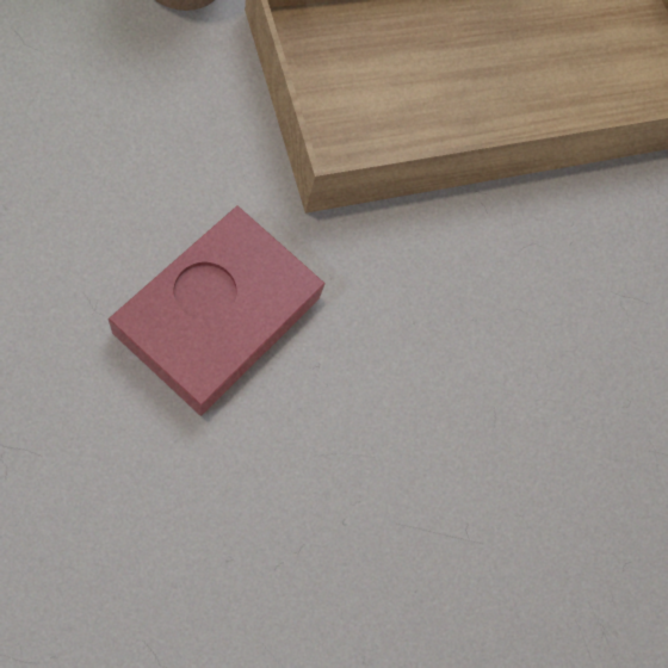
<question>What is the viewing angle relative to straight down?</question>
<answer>Around 22°</answer>
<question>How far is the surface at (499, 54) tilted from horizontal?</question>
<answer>Around 0°</answer>
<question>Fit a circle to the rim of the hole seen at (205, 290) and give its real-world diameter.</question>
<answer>Around 26 mm</answer>
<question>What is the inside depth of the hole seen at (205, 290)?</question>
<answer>Around 3 mm</answer>
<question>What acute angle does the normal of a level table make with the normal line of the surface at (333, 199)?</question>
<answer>Around 90°</answer>
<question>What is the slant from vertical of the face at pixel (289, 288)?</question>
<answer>Around 90°</answer>
